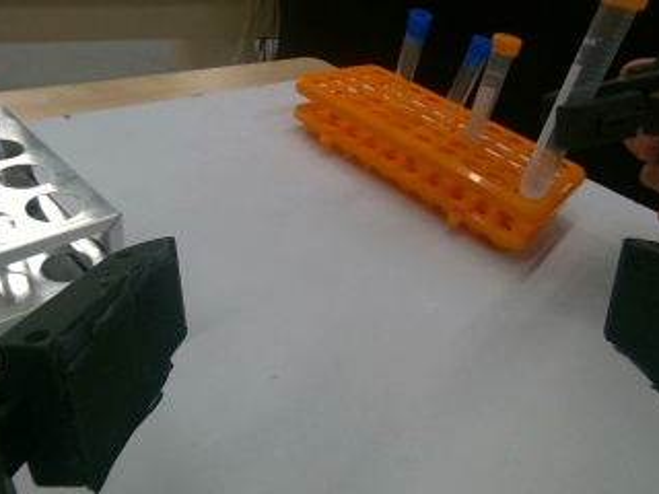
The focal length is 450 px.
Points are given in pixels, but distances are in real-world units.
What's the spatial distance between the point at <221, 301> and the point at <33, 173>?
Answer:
Best guess: 11 cm.
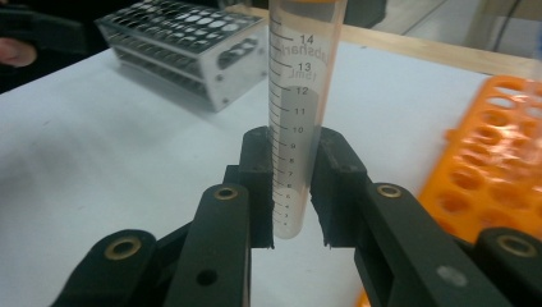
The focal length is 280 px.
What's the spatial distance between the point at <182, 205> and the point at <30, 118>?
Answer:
Best guess: 29 cm.
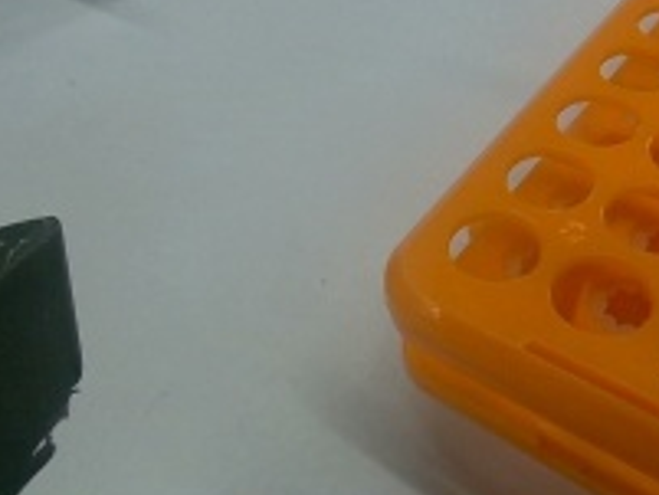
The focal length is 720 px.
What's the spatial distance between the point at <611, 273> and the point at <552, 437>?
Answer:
Best guess: 3 cm.
